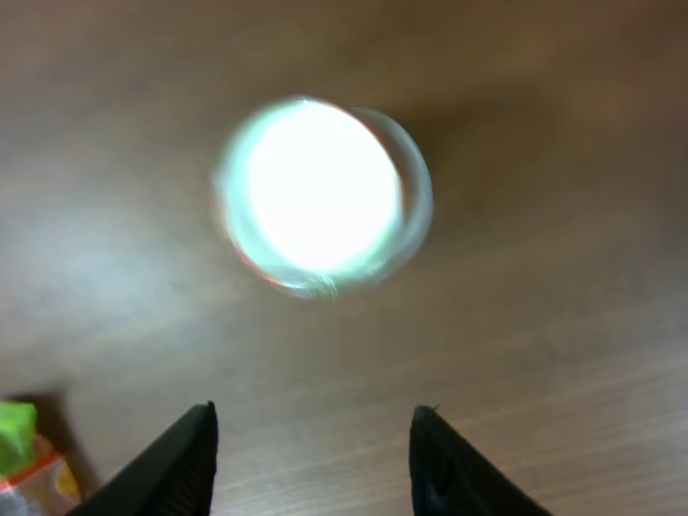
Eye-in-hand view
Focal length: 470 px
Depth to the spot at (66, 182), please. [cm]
approximately 31.2 cm
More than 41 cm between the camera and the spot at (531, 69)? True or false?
false
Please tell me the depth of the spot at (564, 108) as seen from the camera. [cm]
approximately 25.1 cm
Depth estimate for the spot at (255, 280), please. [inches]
approximately 11.6 in
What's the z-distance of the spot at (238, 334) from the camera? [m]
approximately 0.300 m
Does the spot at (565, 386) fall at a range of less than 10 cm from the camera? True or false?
false
